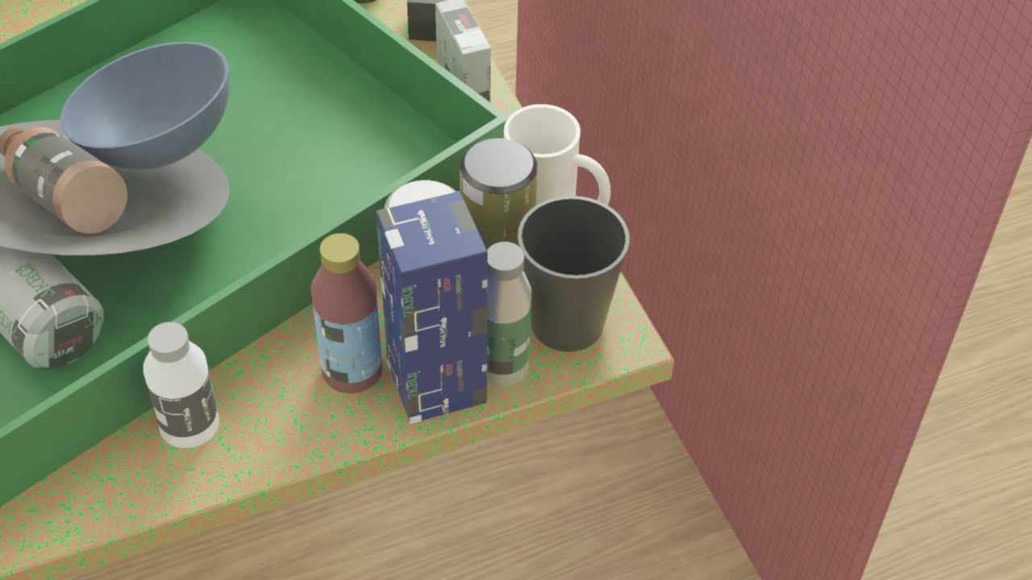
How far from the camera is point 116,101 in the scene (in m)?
1.397

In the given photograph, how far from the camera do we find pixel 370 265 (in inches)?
53.69

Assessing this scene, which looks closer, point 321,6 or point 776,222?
point 321,6

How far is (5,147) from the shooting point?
1.345 meters

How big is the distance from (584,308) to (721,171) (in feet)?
1.967

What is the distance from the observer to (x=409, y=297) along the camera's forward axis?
1129 mm

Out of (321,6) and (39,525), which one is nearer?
(39,525)

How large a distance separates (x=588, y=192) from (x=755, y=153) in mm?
601

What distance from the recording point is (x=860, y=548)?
68.21 inches

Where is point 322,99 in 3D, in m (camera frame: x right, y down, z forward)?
(-0.192, -0.189, 1.501)

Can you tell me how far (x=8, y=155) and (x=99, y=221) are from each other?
0.115 metres

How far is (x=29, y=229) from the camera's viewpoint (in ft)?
4.199

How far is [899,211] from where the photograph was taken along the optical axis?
1.439 metres

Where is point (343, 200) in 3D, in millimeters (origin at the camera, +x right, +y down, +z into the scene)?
(-161, -84, 1412)

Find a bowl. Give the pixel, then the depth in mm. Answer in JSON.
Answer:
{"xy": [149, 105], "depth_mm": 1405}

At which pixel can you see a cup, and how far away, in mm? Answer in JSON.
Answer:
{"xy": [572, 250], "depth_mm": 1305}

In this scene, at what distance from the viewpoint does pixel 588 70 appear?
2.124 metres

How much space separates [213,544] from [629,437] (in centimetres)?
61.0

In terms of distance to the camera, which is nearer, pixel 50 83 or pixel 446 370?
pixel 446 370
